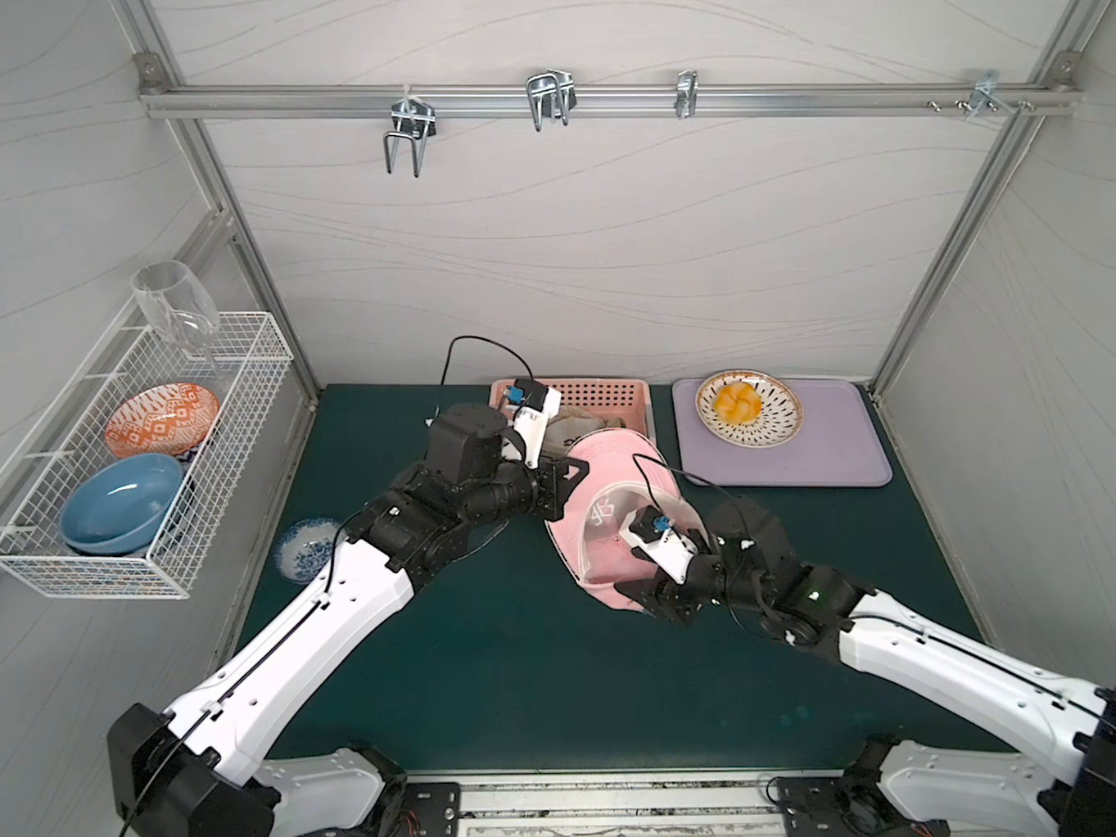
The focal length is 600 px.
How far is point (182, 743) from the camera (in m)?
0.393
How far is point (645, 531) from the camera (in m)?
0.653
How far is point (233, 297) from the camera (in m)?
0.997
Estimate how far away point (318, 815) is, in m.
0.557
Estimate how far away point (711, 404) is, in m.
1.180
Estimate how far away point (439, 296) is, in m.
1.080
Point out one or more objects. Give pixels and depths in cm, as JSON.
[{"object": "clear drinking glass", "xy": [196, 319], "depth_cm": 69.8}, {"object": "aluminium base rail", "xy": [517, 817], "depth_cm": 76.0}, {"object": "lilac plastic tray", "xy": [838, 441], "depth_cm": 113.5}, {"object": "yellow bread roll", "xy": [738, 402], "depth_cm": 116.5}, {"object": "orange patterned bowl", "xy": [186, 412], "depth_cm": 73.2}, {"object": "white speckled plate", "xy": [779, 422], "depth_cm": 116.4}]
